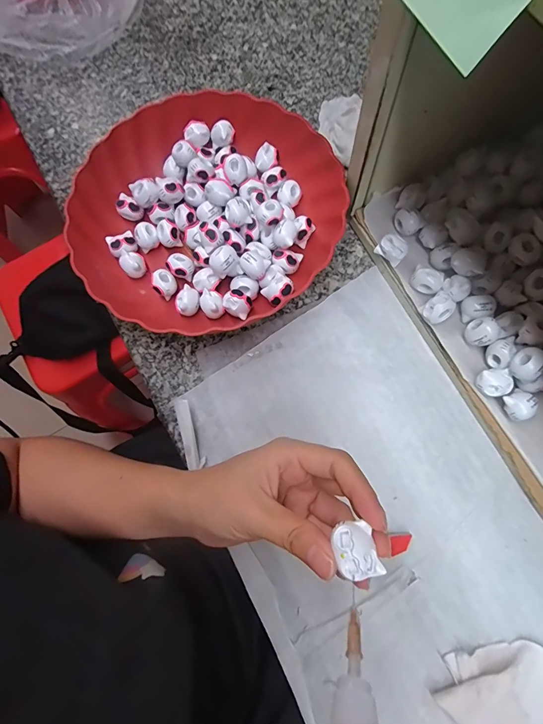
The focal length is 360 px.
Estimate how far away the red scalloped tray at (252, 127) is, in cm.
34.7
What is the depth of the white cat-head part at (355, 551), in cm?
16.9
